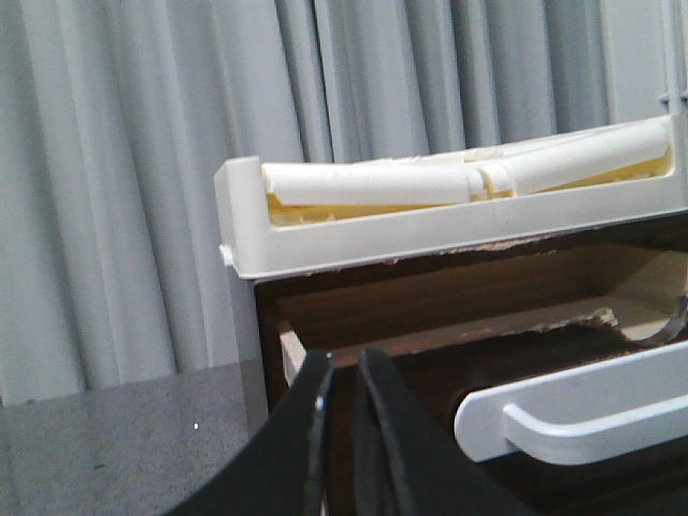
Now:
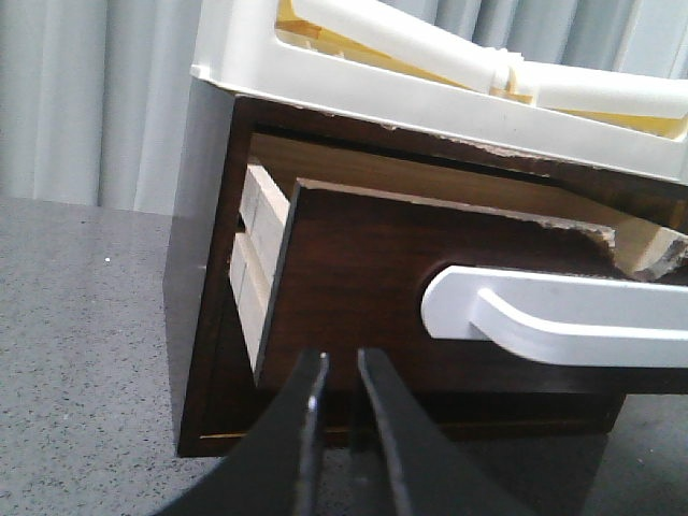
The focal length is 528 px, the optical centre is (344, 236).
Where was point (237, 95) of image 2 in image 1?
[255, 282]
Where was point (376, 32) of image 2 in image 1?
[355, 189]
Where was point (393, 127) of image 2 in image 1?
[395, 260]
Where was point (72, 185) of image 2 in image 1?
[151, 361]
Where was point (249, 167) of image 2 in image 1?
[282, 337]
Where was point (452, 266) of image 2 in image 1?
[470, 393]
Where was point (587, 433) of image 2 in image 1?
out of view
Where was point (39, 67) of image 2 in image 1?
[100, 269]
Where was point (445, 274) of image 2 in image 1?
[466, 403]
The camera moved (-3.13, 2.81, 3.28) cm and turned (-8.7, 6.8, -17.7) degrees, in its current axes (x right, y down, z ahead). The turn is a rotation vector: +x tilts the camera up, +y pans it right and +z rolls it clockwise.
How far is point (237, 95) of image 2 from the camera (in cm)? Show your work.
Match in image 1: (255, 282)
Lens distortion: small
With the camera's turn undone = (255, 282) rotated by (8.7, -6.8, 17.7) degrees = (192, 163)
Disparity in y = 163 - 95 = 68 px
Pixels from centre = 163 - 236 = -73 px
Depth = (focal length * move down - pixels from centre * move ahead) / disparity = (528 * 2.81 - (-73) * 3.28) / 68 = (1483.68 - (-239.44)) / 68 = 1723.12 / 68 = 25.3 cm
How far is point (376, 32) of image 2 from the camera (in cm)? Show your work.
Match in image 1: (355, 189)
Lens distortion: small
With the camera's turn undone = (355, 189) rotated by (8.7, -6.8, 17.7) degrees = (319, 103)
Disparity in y = 103 - 32 = 71 px
Pixels from centre = 103 - 236 = -133 px
Depth = (focal length * move down - pixels from centre * move ahead) / disparity = (528 * 2.81 - (-133) * 3.28) / 71 = (1483.68 - (-436.24)) / 71 = 1919.92 / 71 = 27.0 cm
